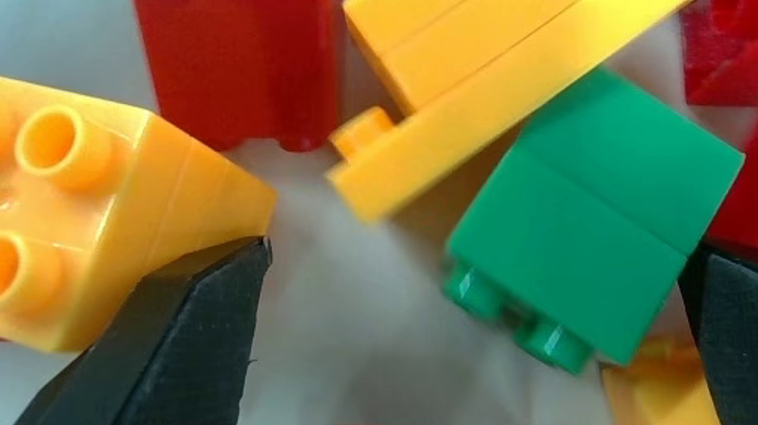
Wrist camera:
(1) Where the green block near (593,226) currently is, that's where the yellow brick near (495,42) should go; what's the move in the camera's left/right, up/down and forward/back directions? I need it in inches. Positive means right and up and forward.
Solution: +1, -1, +0
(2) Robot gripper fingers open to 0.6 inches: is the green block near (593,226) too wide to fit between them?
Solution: Yep.
